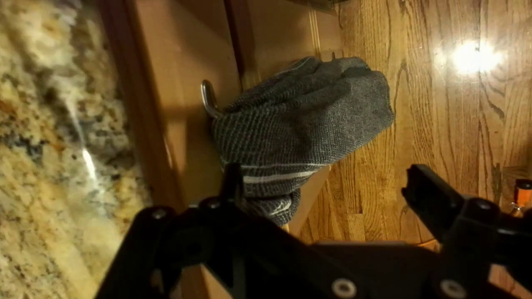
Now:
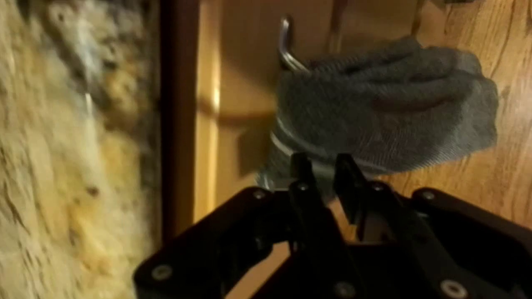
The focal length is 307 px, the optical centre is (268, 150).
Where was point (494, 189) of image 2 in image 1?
[422, 145]
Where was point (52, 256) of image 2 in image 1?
out of view
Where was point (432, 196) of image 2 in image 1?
on the gripper
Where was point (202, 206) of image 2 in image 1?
hidden
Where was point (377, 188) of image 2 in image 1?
on the gripper
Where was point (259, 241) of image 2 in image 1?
on the gripper
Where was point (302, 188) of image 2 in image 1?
on the gripper
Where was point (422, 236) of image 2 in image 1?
on the gripper
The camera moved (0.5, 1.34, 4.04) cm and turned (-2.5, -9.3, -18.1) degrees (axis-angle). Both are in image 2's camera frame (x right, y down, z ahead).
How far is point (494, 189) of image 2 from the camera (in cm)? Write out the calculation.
In image 1: (422, 145)
Lens distortion: small
Corrected for the turn = (422, 145) rotated by (2.5, 9.3, 18.1) degrees = (485, 192)
Disparity in x = 485 - 494 = -9 px, too small to triangulate
Depth by eye ~ 79.7 cm
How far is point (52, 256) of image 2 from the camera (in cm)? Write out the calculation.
In image 1: out of view, so can't triangulate
Depth by eye ~ 12.9 cm
